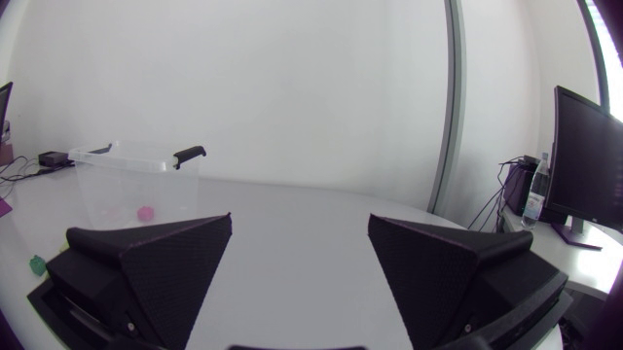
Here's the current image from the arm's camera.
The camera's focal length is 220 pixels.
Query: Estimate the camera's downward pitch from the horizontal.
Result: Approx. 15°
